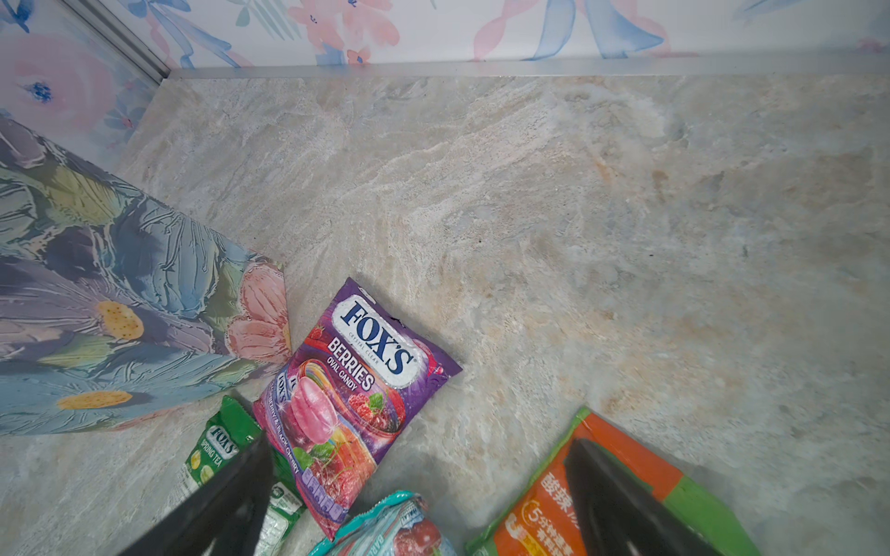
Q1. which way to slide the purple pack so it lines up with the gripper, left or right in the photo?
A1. right

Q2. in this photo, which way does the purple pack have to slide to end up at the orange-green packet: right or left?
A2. right

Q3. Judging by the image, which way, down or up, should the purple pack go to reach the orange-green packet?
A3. down

